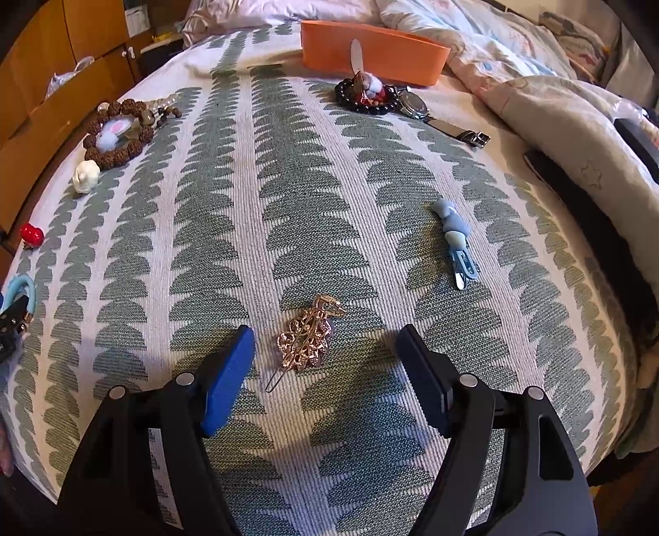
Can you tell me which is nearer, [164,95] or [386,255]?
[386,255]

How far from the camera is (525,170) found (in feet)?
0.677

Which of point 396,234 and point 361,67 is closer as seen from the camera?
point 396,234

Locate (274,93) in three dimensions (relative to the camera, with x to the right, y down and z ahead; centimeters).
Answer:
(-5.6, -18.8, 23.2)

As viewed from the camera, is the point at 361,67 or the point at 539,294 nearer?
the point at 539,294

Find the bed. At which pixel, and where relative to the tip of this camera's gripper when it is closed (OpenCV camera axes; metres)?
[288, 173], offset (-0.024, -0.092, 0.020)

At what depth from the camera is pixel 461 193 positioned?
0.485 ft

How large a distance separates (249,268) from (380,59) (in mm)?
289

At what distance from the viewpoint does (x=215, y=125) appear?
0.205 m

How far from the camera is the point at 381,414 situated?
0.096 metres

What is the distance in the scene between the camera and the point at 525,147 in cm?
22.4

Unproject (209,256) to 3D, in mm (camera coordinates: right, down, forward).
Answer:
(-64, -5, 131)

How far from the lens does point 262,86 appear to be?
0.830 ft

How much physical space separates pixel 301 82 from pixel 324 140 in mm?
148

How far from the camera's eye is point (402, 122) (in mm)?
188

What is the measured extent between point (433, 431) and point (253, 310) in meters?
0.103

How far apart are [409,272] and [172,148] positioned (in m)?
0.229

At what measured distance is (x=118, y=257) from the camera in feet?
0.443
